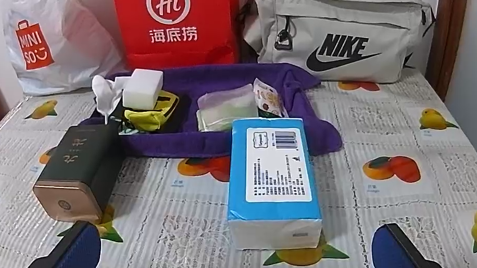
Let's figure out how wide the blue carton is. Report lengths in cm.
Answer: 9
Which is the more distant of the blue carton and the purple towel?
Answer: purple towel
